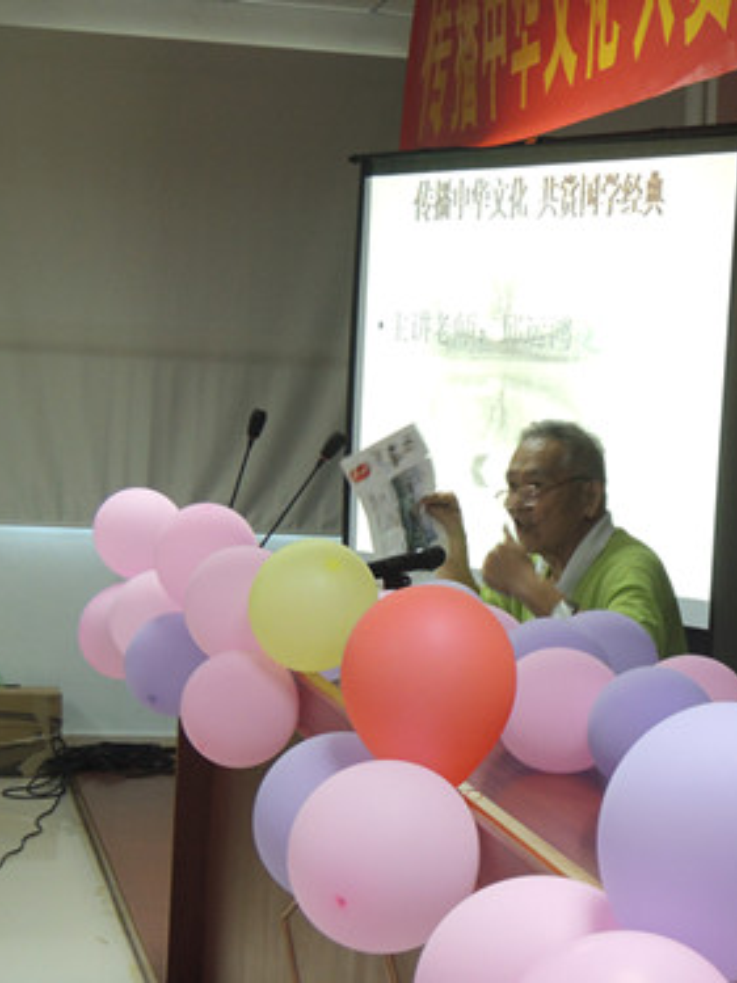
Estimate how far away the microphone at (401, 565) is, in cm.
465.0
